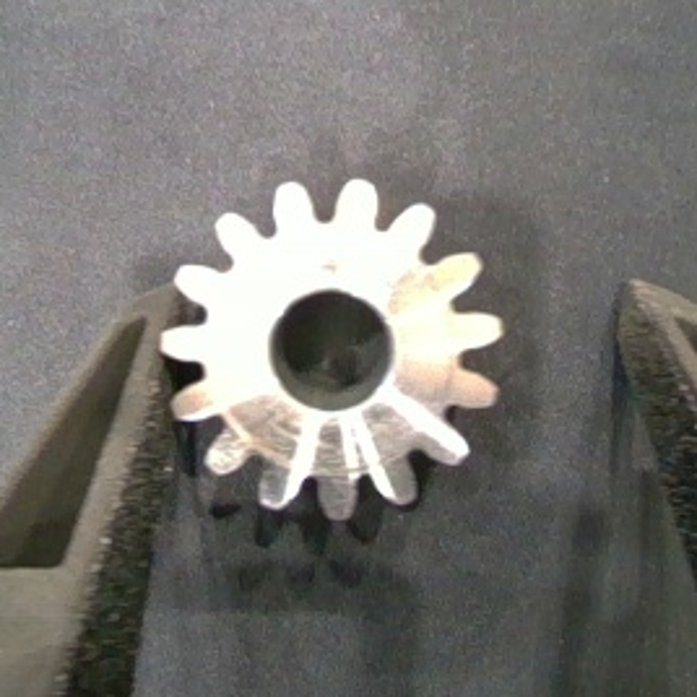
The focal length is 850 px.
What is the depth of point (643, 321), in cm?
10.9
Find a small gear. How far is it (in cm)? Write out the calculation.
Pixel: (357, 399)
Endpoints: (162, 349), (469, 349)
Size in the image = 469 - 162 = 307 px
Real size ≈ 3.6 cm
Distance = focal length · real size / size in the image = 850 · 3.6 / 307 = 10.0 cm
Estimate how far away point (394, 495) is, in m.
0.10
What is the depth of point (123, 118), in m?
0.13
